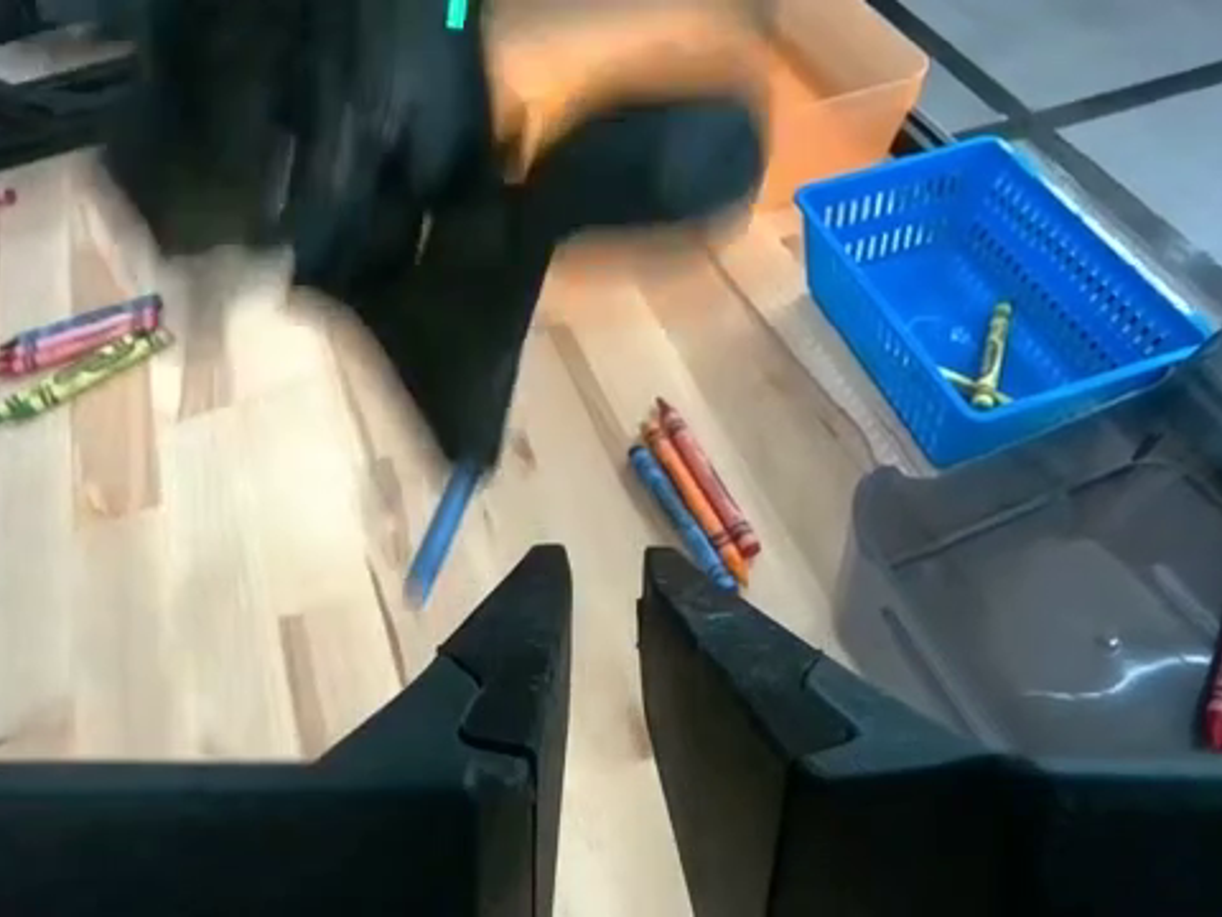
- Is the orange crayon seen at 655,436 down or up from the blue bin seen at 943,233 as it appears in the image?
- down
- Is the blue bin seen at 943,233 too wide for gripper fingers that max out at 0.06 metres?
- yes
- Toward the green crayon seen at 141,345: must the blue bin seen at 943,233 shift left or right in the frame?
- left
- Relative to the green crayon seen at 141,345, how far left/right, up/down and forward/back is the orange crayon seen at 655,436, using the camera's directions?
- 0.272 metres right / 0.051 metres down / 0.068 metres back
